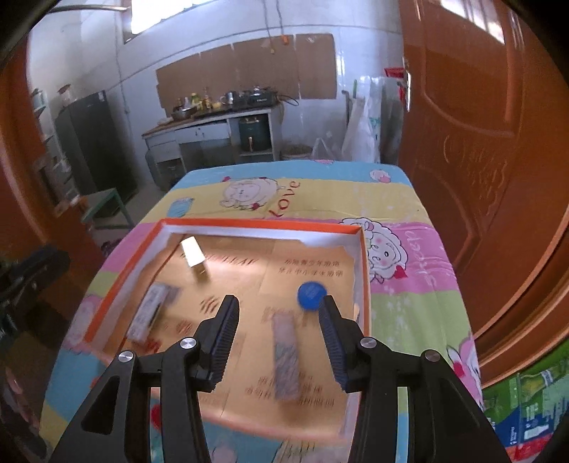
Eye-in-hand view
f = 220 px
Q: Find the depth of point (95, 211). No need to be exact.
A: 108 centimeters
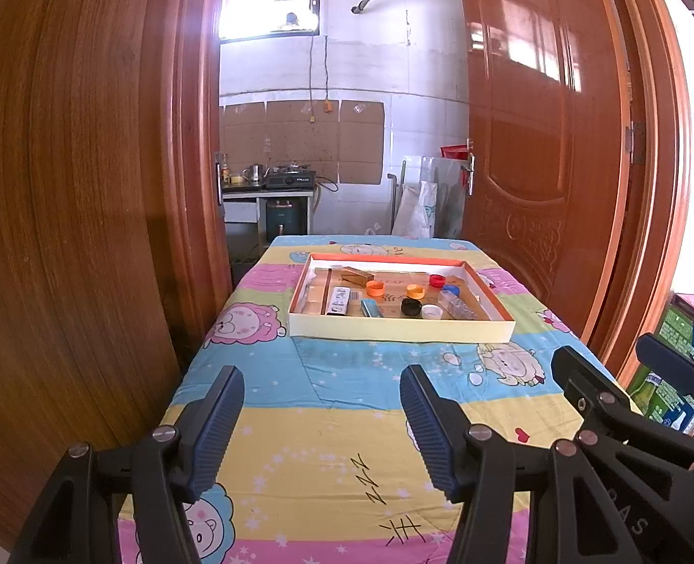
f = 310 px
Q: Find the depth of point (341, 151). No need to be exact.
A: 223 centimeters
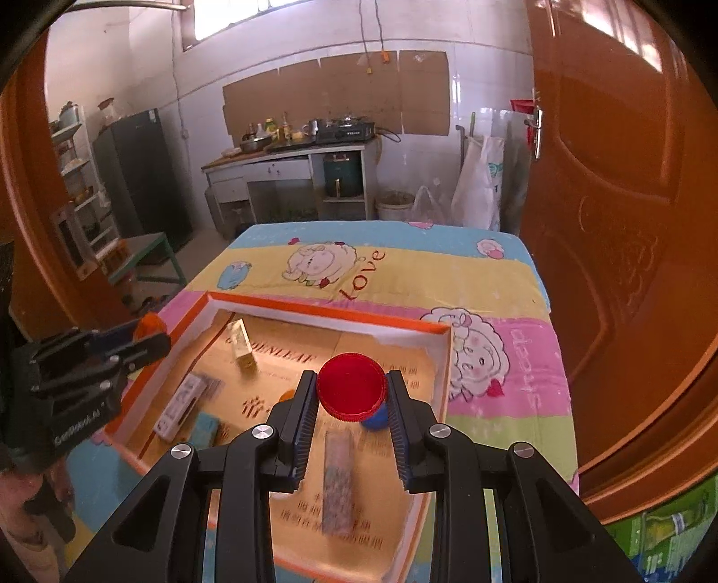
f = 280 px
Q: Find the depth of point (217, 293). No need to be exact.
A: 32 centimeters
